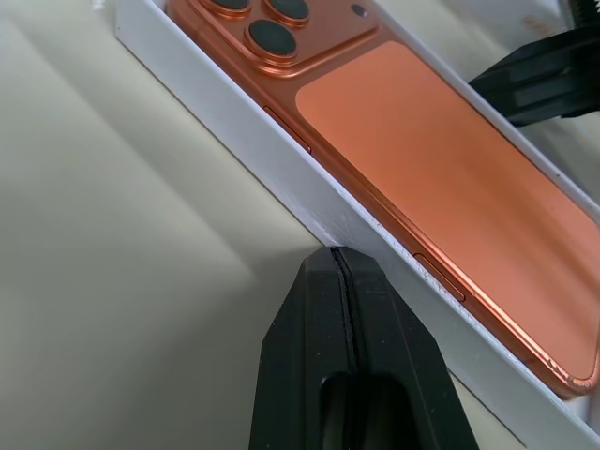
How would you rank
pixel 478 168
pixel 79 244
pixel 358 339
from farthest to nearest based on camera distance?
pixel 478 168
pixel 79 244
pixel 358 339

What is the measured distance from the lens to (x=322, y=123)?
0.332 feet

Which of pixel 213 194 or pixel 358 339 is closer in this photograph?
pixel 358 339

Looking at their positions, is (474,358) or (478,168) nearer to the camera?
(474,358)

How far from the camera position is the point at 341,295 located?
7.0cm

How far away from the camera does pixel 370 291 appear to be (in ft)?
0.232

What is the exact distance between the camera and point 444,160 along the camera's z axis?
0.116 metres

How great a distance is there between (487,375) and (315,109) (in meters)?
0.082

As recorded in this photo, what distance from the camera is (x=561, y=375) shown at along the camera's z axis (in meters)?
0.090

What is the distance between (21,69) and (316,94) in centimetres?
7.9

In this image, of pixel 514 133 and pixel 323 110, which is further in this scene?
pixel 514 133

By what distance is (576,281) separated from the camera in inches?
4.44

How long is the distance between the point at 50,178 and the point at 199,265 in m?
0.041

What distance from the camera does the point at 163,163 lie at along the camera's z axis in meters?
0.100

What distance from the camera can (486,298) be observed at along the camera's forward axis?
9.3cm

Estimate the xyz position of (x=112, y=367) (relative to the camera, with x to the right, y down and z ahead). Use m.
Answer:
(-0.039, 0.029, 0.076)

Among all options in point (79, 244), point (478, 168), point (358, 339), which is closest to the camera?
point (358, 339)

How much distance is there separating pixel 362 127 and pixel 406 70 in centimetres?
4.3

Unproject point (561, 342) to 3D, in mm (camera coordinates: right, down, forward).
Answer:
(68, 30, 96)

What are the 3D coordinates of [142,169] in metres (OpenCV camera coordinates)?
(-0.042, -0.015, 0.097)

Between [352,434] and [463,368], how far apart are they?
0.046 metres

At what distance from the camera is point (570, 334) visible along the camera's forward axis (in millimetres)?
99
